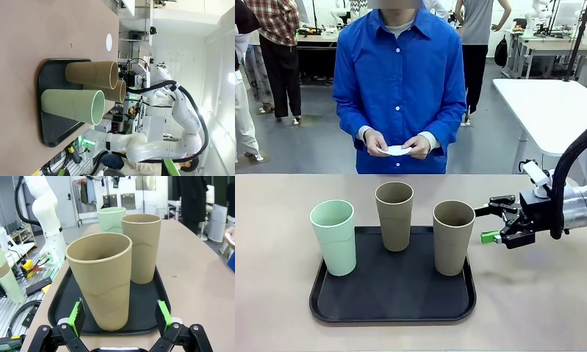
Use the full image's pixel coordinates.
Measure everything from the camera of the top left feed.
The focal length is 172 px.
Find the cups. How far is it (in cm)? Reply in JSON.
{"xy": [73, 106], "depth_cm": 38.7}
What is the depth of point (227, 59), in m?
3.198
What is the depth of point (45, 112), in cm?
44.9
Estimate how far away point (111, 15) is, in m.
0.872
